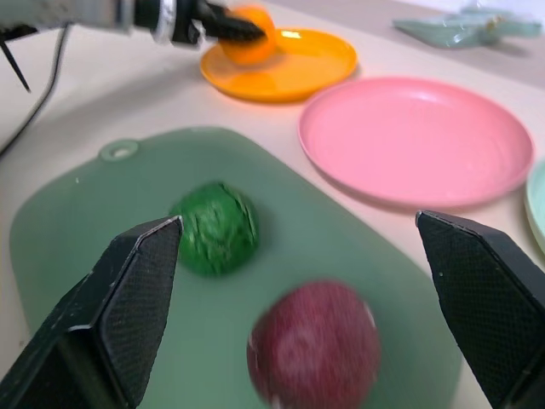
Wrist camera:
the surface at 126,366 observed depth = 6.3 centimetres
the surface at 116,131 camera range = 35.9 centimetres
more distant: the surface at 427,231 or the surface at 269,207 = The surface at 269,207
